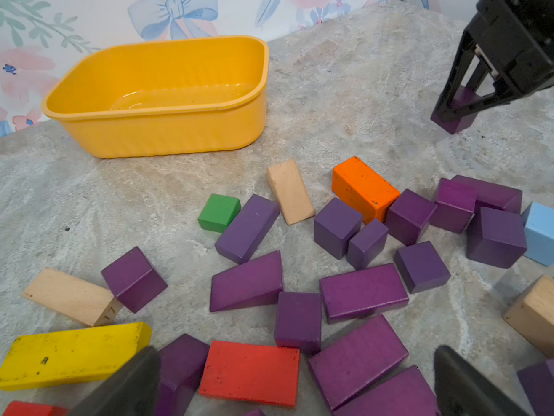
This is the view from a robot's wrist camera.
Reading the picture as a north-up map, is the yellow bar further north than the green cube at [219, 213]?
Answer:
No.
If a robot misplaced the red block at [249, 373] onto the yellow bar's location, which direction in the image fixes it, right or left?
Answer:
Right.
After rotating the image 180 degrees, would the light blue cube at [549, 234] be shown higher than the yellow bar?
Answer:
No.
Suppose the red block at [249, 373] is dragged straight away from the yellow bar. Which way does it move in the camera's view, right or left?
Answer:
Right.
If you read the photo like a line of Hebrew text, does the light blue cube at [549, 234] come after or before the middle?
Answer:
Before.
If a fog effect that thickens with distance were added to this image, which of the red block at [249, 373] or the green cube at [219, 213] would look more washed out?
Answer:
The green cube.
